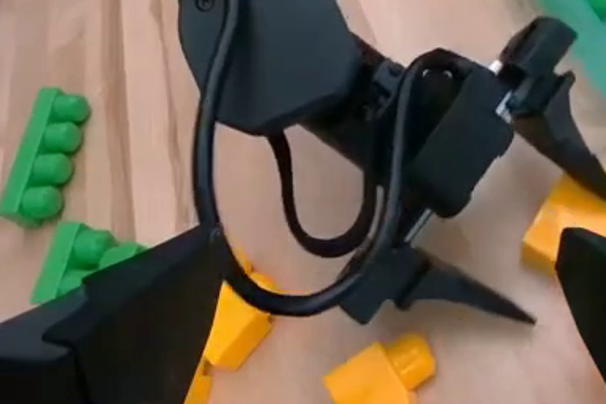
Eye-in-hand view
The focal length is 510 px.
(1) Set the gripper width for the green block located at (51, 137): how wide is it? Use centimeters. Roughly is fine.
Solution: around 5 centimetres
(2) Tell me the distance between the camera and the yellow block located at (242, 325). Use centimeters. Roughly is fine.
Solution: around 32 centimetres
(3) Can u tell how long the green block located at (51, 137) is
Use centimeters. Roughly is fine.
Solution: around 12 centimetres
